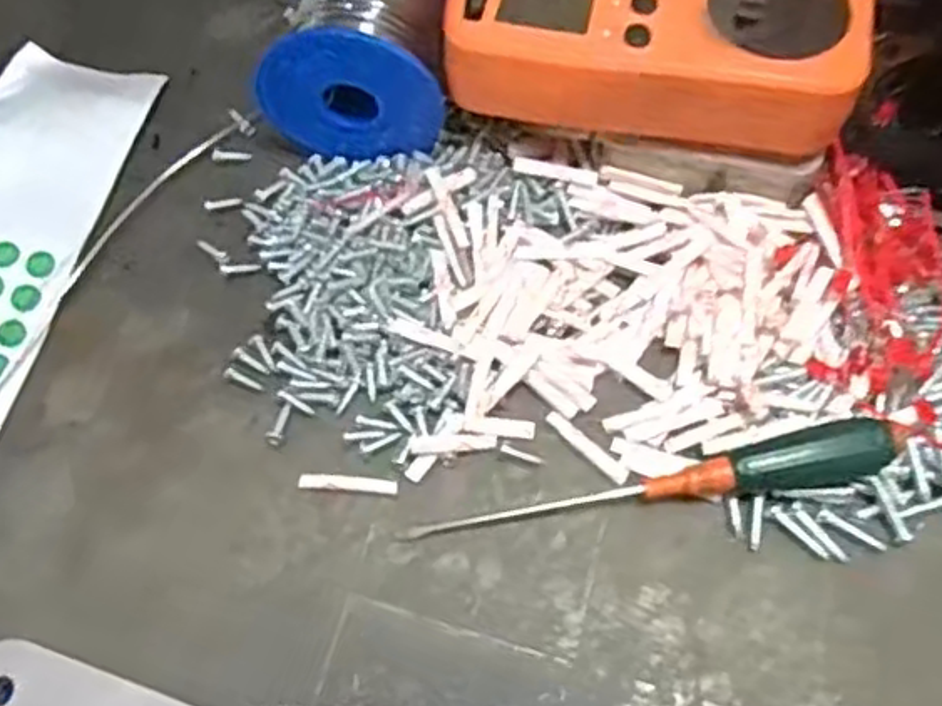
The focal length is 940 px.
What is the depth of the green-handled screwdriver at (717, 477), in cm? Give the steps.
Edge pixels: (413, 538), (889, 422)
True size across the line of sight ≈ 14.7 cm
Size in the image = √((889 − 413)² + (538 − 422)²) = 490 px
Depth = focal length × true size ÷ size in the image = 940 × 14.7 ÷ 490 = 28.2 cm
